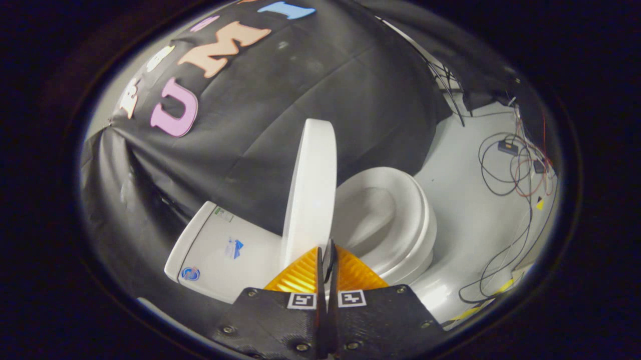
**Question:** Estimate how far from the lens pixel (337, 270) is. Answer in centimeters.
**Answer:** 9.9 centimeters

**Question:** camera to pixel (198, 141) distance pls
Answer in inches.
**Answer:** 19.3 inches

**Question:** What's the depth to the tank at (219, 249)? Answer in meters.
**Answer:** 0.345 meters

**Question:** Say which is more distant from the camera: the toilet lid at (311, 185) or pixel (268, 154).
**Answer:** pixel (268, 154)

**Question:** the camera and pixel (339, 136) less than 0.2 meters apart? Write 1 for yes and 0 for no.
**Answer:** 0

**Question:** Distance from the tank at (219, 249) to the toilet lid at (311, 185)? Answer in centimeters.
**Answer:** 39.5 centimeters

